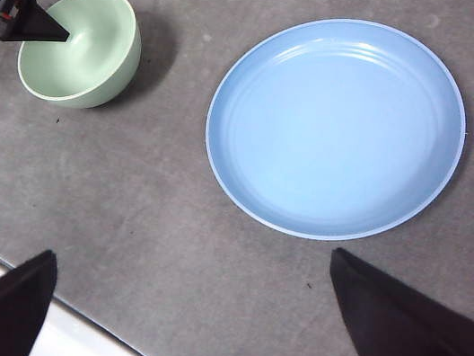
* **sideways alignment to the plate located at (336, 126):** 12 centimetres to the right
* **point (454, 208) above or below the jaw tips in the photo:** above
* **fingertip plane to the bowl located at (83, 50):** 38 centimetres
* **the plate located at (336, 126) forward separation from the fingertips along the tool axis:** 23 centimetres
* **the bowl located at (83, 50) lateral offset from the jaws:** 13 centimetres to the left
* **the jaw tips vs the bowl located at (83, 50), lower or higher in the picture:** lower
